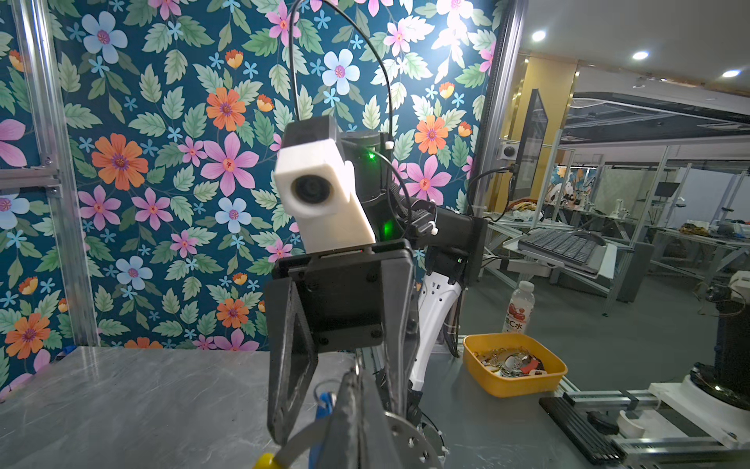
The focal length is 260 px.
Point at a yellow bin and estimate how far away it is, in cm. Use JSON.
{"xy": [501, 386], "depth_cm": 63.0}
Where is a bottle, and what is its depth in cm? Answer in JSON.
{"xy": [522, 298], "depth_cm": 83.2}
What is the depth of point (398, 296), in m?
0.16
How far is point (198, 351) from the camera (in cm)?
68.8
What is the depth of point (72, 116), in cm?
59.3
